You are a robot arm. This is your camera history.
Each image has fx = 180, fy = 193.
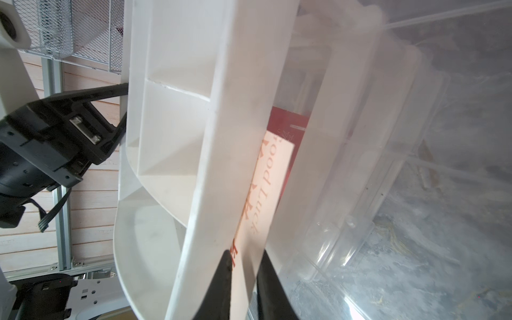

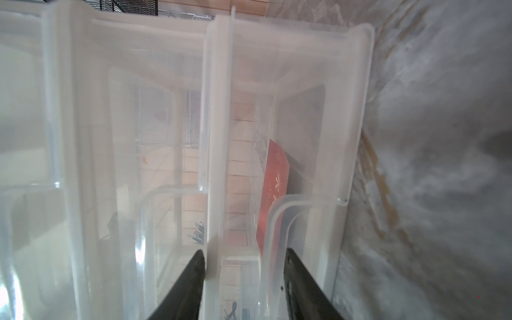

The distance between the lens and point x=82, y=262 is 9 cm.
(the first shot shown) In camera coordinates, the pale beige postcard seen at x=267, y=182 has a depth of 8 cm.
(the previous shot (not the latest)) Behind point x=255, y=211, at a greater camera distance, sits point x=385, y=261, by 12 cm.
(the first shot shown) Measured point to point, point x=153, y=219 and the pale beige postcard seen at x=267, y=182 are 18 cm apart.
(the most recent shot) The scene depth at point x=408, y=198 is 6 cm.
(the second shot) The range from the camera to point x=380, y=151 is 7 cm.
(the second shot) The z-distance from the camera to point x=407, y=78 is 6 cm.
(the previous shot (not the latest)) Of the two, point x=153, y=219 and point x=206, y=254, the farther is point x=153, y=219.
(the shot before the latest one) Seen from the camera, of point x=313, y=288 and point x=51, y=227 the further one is point x=51, y=227.
